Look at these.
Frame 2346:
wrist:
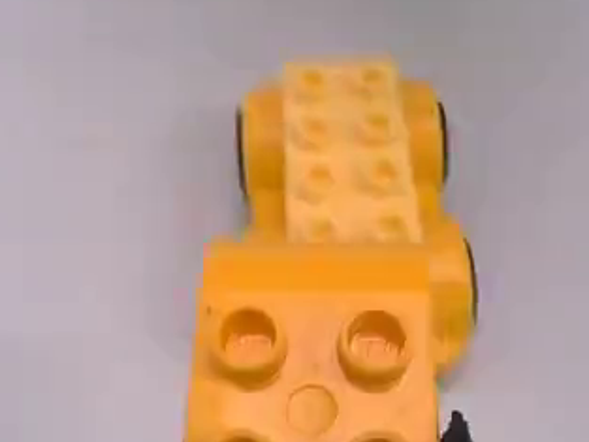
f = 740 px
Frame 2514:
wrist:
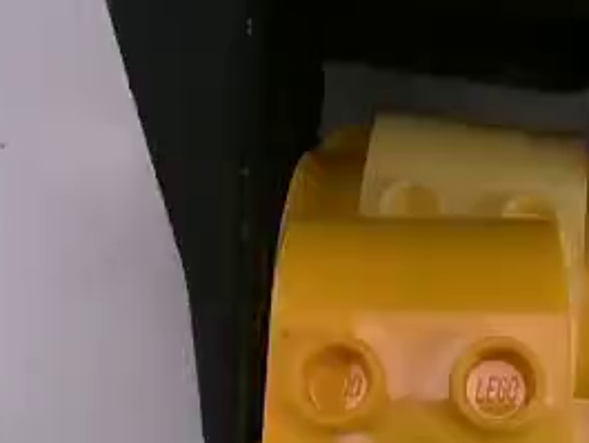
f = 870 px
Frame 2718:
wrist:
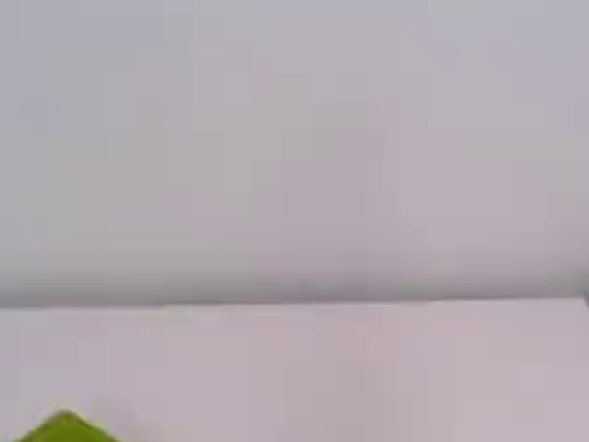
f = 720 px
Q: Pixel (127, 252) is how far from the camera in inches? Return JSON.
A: {"answer_in": 24}
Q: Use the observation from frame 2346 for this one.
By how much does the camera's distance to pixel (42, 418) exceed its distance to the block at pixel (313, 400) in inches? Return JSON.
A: {"answer_in": 4}
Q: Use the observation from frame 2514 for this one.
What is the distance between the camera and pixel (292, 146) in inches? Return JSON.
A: {"answer_in": 5}
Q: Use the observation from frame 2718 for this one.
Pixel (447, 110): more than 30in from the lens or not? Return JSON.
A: {"answer": false}
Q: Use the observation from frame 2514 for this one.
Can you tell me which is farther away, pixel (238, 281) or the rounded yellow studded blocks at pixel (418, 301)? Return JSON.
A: {"answer": "pixel (238, 281)"}
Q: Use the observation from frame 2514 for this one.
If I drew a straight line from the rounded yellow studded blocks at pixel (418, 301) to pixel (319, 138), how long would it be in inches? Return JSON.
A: {"answer_in": 3}
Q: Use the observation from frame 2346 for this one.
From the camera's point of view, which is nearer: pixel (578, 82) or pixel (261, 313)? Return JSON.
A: {"answer": "pixel (261, 313)"}
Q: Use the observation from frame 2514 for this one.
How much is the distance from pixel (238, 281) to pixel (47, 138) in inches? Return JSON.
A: {"answer_in": 3}
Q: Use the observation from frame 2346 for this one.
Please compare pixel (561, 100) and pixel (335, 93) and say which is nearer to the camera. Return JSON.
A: {"answer": "pixel (335, 93)"}
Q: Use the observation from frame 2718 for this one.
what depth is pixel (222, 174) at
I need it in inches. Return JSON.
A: {"answer_in": 22}
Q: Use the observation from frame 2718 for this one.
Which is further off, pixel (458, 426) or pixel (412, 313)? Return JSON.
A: {"answer": "pixel (412, 313)"}
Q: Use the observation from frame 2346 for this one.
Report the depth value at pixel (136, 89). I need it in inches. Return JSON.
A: {"answer_in": 10}
